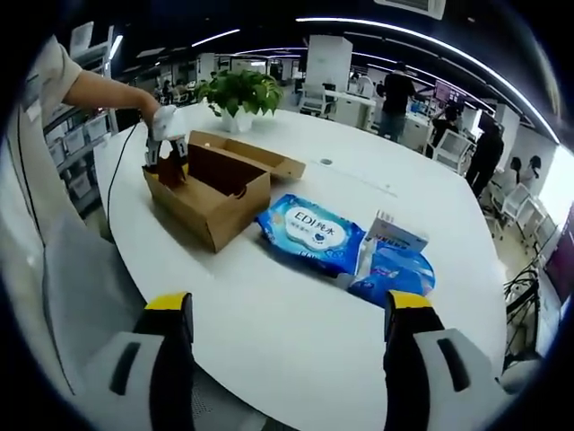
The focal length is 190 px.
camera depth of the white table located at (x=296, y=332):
217 mm
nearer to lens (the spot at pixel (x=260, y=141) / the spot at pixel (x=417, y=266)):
The spot at pixel (x=417, y=266)
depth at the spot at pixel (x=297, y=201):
365 mm
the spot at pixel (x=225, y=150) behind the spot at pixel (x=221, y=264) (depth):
286 mm
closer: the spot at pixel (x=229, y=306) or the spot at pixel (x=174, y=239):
The spot at pixel (x=229, y=306)
